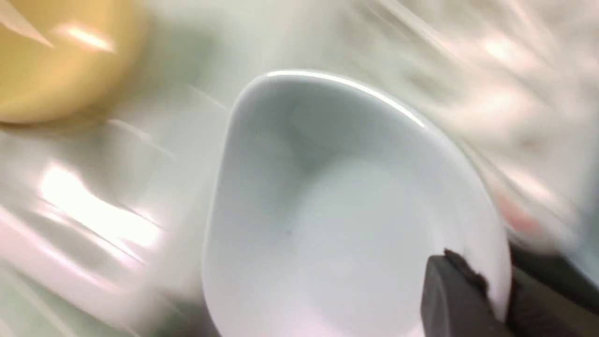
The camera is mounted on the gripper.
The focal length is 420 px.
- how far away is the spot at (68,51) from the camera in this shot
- 0.472 metres
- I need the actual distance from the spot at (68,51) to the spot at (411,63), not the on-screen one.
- 0.371 metres
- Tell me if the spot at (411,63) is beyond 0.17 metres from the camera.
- Yep
